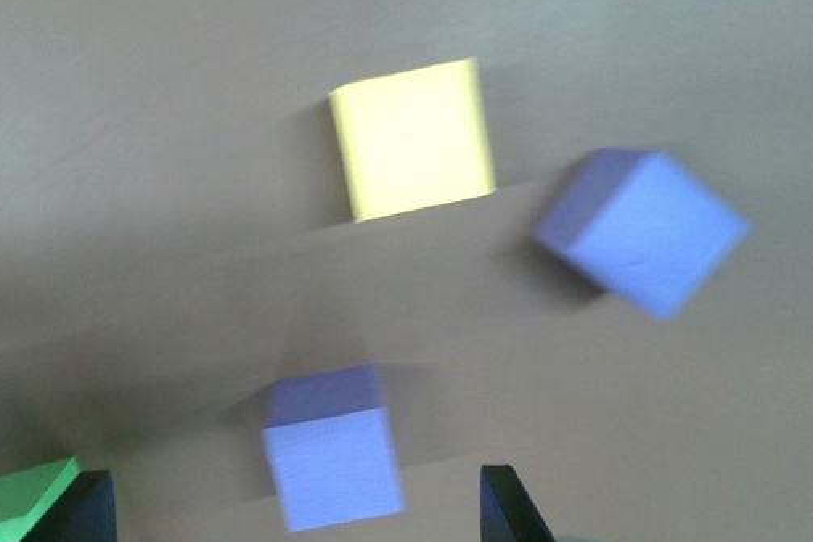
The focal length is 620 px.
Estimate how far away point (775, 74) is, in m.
0.339
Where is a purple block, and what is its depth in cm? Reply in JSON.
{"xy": [333, 467], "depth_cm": 31.8}
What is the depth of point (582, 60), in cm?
33.7
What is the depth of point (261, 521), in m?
0.389
